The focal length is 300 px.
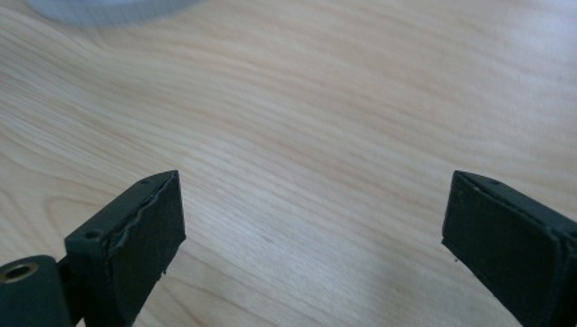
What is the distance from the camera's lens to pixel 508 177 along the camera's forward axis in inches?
5.41

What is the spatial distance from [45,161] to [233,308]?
0.379 feet

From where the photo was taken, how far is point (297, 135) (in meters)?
0.15

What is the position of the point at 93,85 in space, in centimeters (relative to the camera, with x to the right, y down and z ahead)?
(-11.1, -4.4, 16.8)

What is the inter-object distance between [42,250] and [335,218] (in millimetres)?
122

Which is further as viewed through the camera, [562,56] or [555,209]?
[562,56]

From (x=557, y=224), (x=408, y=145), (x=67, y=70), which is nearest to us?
(x=557, y=224)

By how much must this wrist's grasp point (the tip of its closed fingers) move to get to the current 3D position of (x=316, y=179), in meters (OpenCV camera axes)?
(0.004, 0.001, 0.025)

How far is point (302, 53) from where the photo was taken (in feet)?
0.59

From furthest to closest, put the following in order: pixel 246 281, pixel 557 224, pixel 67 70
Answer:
pixel 67 70
pixel 246 281
pixel 557 224

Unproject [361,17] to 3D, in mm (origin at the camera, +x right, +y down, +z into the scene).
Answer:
(50, -99, 200)

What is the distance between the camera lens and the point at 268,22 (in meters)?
0.20

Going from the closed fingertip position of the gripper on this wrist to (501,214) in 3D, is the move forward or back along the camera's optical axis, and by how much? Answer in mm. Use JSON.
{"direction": "back", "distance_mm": 41}

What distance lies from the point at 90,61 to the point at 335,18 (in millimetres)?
158

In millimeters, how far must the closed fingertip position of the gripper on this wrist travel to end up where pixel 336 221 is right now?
26

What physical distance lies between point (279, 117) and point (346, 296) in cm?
9.0

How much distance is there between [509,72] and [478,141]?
0.06 metres

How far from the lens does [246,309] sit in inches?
4.32

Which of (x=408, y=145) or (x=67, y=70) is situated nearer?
(x=408, y=145)

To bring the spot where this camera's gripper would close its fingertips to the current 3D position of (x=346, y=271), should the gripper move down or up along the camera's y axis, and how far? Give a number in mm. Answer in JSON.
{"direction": "down", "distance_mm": 36}

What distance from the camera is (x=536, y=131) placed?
0.495 feet

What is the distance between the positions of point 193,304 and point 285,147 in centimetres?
7.8

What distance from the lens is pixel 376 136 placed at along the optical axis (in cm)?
15.0

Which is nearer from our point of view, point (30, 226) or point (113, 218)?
point (113, 218)

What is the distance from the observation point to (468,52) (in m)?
0.18

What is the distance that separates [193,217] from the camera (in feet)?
0.42

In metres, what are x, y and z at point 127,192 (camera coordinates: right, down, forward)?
(-0.042, 0.008, 0.077)
